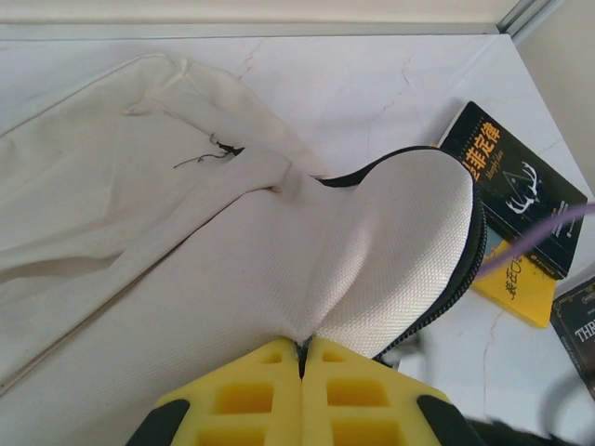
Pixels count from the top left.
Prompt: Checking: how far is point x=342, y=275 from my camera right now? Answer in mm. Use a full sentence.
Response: In camera coordinates, point x=342, y=275 has a depth of 101 mm.

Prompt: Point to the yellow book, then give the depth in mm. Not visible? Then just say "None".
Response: x=513, y=282, 419 mm

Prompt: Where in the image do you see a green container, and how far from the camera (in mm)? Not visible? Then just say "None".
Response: None

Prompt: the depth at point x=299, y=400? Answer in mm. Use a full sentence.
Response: The image puts point x=299, y=400 at a depth of 63 mm.

